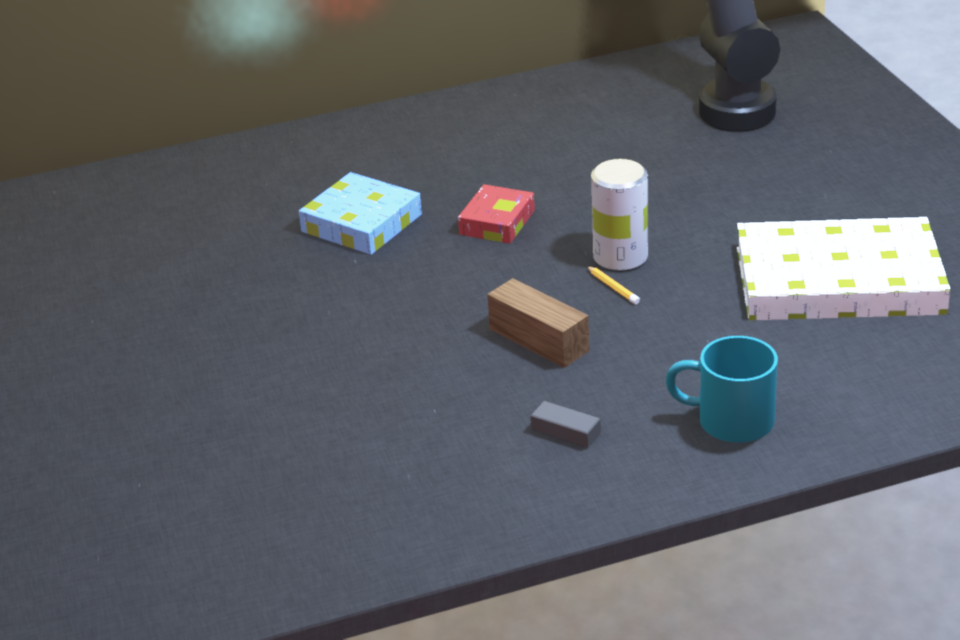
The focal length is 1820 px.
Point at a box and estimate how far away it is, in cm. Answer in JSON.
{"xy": [360, 213], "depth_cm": 226.9}
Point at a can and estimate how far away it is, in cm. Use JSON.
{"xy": [619, 215], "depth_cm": 213.7}
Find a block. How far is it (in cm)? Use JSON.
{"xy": [538, 322], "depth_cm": 203.0}
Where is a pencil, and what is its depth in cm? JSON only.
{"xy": [614, 285], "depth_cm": 214.8}
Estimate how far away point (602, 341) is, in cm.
207.1
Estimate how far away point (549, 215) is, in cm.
230.0
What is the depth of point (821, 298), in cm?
206.7
